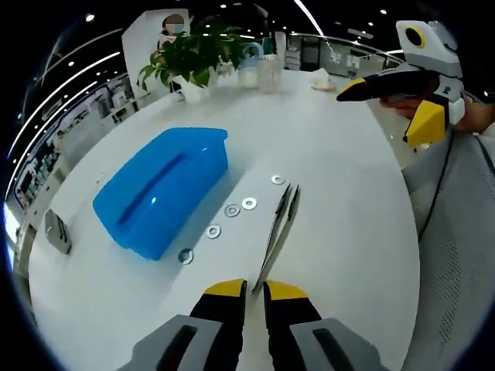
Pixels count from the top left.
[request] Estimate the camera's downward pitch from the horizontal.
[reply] 45 deg
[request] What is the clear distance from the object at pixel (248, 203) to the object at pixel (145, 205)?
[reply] 42 mm
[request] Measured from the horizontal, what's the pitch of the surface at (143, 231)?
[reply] 87 deg
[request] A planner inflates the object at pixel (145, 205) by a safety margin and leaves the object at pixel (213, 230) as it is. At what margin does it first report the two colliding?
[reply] 24 mm
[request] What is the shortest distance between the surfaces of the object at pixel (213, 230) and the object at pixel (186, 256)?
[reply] 21 mm
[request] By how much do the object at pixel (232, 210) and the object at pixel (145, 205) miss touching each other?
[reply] 29 mm
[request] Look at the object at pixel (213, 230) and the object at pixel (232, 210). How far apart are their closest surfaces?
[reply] 14 mm
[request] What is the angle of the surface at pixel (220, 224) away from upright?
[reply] 90 deg
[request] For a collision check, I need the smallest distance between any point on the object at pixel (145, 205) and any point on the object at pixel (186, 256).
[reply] 13 mm
